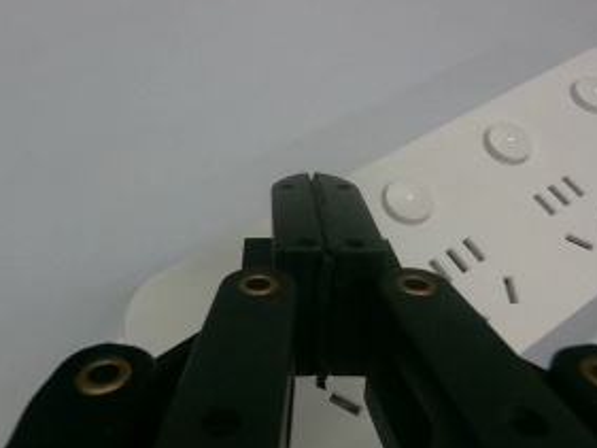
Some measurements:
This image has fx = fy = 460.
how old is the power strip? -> Can't tell its age from the photo.
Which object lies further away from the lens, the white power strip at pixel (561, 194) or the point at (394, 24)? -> the point at (394, 24)
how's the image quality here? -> It's a bit dim and soft, with some grain, but the main shapes are readable.
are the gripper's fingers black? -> Yes, they're black.
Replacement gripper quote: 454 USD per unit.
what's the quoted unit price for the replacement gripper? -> It's quoted at 454 USD per unit.
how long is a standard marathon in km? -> A marathon is about 42.2 km.
